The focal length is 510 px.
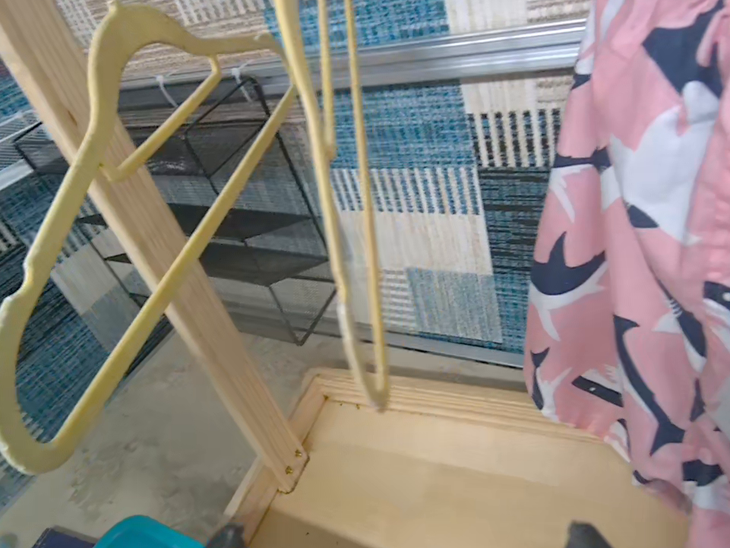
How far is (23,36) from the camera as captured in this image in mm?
354

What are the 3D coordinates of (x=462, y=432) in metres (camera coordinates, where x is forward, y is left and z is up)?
(0.606, -0.120, -0.175)

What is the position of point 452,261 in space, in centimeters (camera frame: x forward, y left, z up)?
(67.2, -11.9, 1.7)

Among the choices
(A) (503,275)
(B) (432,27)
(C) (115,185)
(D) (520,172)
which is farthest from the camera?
(A) (503,275)

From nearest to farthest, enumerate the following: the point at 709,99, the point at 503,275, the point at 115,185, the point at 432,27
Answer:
the point at 709,99 < the point at 115,185 < the point at 432,27 < the point at 503,275

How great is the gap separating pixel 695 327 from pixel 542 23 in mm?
271

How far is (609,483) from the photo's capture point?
0.505m

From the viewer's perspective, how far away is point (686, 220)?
0.246 m

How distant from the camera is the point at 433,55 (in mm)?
469

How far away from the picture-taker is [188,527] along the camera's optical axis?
2.085ft

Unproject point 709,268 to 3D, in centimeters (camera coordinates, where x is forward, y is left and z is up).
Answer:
(24.3, -17.4, 0.3)

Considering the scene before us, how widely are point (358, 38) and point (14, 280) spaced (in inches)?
24.84

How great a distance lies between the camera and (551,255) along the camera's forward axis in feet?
1.492

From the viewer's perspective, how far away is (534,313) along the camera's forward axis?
49.6 centimetres

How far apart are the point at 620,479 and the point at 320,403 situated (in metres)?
0.374

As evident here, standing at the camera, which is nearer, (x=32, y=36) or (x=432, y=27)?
(x=32, y=36)

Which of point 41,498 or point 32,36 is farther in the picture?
point 41,498

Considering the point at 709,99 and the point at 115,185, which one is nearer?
the point at 709,99

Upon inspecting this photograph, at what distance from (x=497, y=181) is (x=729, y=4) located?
364 mm

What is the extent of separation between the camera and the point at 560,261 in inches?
17.69

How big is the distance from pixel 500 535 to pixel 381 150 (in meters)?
0.415

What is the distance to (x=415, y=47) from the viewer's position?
0.481 metres

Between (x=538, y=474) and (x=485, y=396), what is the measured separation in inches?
3.71
